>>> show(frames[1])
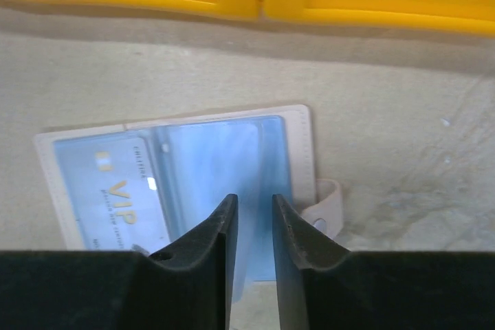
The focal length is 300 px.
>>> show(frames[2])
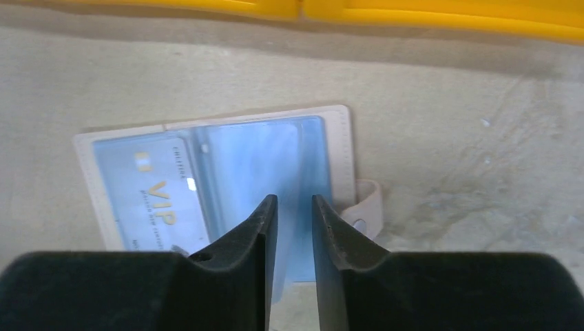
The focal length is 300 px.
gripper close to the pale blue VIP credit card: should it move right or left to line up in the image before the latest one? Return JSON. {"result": "left"}
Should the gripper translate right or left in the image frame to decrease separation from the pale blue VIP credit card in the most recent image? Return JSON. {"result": "left"}
